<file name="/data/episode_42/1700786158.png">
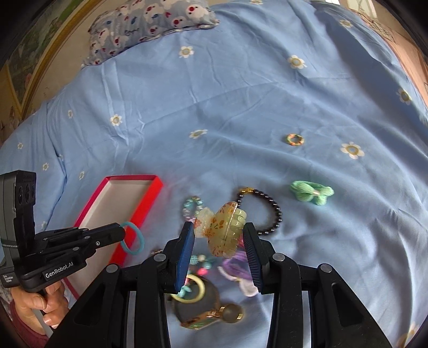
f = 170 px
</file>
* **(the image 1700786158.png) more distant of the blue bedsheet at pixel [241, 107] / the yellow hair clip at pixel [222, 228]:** blue bedsheet
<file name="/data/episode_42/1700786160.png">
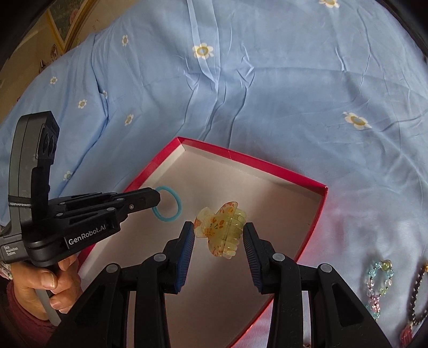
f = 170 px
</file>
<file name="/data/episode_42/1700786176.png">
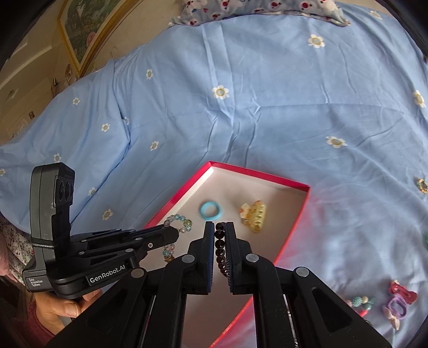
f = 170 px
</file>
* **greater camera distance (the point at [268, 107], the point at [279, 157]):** point at [268, 107]
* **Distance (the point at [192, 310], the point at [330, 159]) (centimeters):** 33.0
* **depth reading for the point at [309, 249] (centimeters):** 17.7
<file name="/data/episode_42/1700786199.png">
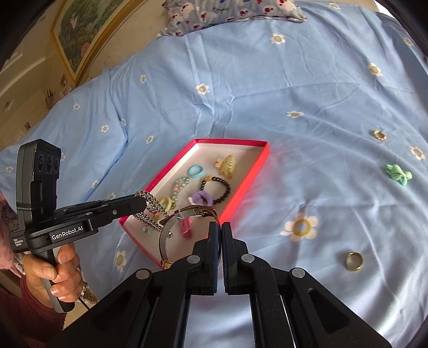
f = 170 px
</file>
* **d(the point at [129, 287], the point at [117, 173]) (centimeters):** 68.8
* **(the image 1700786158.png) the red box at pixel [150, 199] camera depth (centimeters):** 27.8
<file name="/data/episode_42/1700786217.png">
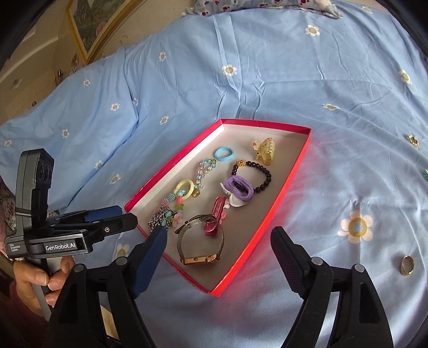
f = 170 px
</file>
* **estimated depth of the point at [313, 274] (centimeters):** 6.0
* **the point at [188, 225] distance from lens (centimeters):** 19.2
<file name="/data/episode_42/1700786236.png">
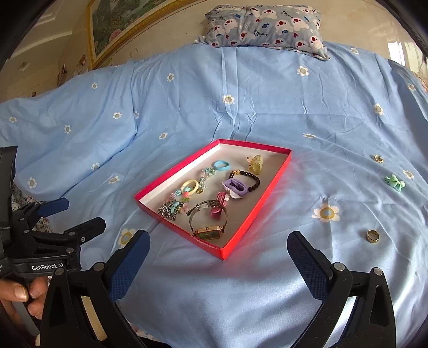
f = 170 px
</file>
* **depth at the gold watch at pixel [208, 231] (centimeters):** 20.5
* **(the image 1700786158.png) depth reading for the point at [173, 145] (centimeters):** 38.7
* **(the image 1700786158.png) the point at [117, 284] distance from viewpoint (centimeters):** 5.4
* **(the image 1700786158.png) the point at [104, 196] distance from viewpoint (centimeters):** 36.4
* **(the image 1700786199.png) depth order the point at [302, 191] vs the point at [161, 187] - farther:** point at [161, 187]
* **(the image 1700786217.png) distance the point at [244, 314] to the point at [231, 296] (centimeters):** 2.4
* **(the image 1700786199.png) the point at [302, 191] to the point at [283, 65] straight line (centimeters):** 41.7
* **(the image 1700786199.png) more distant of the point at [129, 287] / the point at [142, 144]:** point at [142, 144]
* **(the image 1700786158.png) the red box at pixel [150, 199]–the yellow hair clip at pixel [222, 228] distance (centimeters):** 20.3
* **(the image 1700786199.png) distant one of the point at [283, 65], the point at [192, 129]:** point at [192, 129]
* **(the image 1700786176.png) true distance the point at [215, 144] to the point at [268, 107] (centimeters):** 17.8
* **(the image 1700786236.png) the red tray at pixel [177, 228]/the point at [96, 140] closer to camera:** red tray at pixel [177, 228]
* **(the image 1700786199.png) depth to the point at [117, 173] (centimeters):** 61.4
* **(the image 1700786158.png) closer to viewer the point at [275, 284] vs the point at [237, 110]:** point at [275, 284]
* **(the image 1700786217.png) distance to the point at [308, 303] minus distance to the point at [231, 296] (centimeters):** -8.8
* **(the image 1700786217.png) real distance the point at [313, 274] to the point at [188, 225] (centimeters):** 15.5
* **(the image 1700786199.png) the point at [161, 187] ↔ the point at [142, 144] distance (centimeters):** 42.0
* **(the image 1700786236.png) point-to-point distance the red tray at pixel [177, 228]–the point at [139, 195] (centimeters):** 13.5
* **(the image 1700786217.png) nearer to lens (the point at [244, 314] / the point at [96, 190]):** point at [244, 314]
